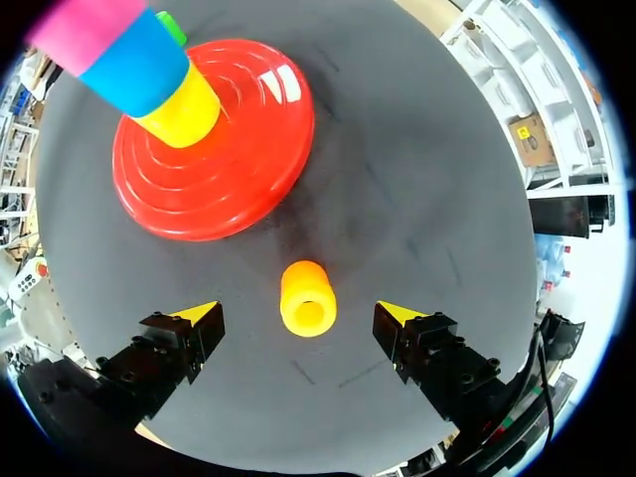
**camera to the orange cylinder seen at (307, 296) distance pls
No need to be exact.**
9 cm

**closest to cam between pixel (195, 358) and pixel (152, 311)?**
pixel (195, 358)

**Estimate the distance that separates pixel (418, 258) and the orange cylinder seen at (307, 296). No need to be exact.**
10 cm

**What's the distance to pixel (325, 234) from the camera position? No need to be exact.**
14 cm

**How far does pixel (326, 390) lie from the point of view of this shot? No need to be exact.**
15 cm

